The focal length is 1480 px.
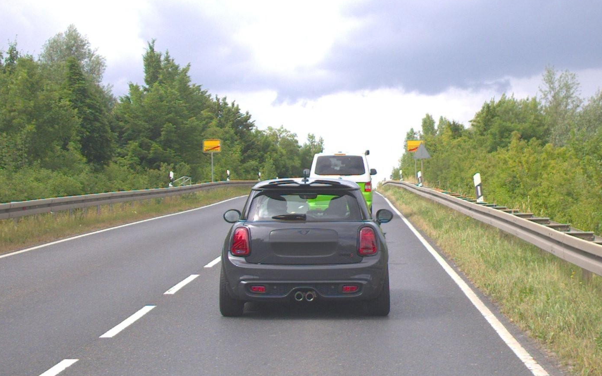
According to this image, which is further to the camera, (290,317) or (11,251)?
(11,251)

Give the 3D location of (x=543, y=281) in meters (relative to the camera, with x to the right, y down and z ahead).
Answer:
(2.77, 1.07, 16.87)

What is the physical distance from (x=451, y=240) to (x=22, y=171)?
16.1m

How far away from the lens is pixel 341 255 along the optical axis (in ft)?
46.3

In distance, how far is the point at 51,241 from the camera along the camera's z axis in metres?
28.3

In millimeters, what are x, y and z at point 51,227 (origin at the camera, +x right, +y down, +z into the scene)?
(-5156, 799, 30654)

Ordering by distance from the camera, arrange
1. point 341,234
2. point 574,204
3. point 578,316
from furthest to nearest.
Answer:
point 574,204 → point 341,234 → point 578,316

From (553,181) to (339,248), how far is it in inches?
1071

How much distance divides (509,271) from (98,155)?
3967cm

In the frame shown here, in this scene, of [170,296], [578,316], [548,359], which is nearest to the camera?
[548,359]

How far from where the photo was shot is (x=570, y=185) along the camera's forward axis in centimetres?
3467

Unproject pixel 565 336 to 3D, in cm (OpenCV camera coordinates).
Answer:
(227, 127, 1263)

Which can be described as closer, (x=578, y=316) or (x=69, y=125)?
(x=578, y=316)

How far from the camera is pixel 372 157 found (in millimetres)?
41980

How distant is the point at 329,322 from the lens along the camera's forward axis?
14.8 m

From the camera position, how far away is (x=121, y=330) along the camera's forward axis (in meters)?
13.9

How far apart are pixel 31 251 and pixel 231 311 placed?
11.7 metres

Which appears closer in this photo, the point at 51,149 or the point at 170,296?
the point at 170,296

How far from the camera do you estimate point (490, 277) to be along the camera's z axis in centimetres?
1969

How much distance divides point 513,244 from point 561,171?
17.1 metres

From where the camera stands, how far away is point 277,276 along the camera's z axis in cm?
1428

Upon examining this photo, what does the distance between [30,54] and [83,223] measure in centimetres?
2575

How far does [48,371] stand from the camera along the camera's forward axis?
11147mm
